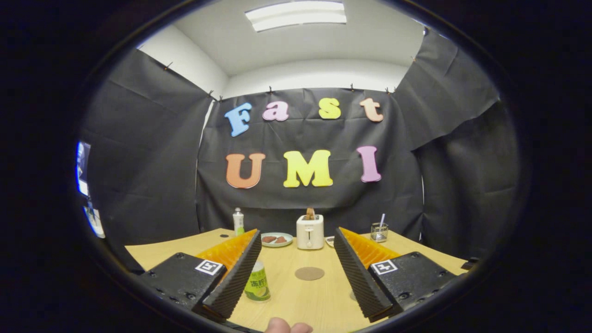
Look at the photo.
Q1. Find a round brown coaster. Give the pixel, then the depth in centimetres.
A1. (x=309, y=273), 34.9 cm

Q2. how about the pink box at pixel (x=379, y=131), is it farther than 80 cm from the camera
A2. I can't answer that: there isn't a pink box in the photo.

Q3. I'd like the distance from the camera to pixel (x=372, y=126). Reply in plain English.
A3. That's 100.3 cm.

Q4. Any plate in view?
A4. yep

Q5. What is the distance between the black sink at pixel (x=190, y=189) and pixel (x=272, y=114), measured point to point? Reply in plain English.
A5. No black sink in view, so I can't say.

Q6. how far away is the white toaster from the camera in this shot
Reply in plain English.
A6. About 58.2 cm from the camera.

Q7. distance from camera to pixel (x=421, y=187)? Reply in plain English.
A7. I'd say 84.3 cm.

Q8. Taking depth into account, what's the distance between pixel (x=203, y=119) and the taller white bottle at pixel (x=238, y=222)? Reply in plain English.
A8. Around 104.4 cm, point to point.

